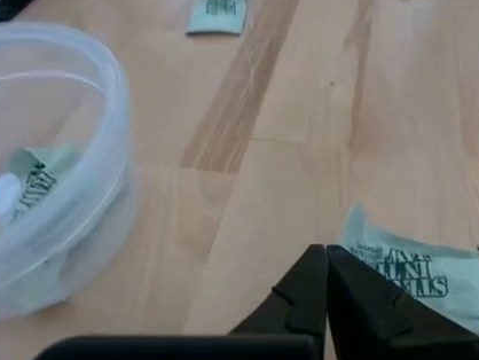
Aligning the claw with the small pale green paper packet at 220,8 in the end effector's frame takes 53 mm left and 84 mm up.
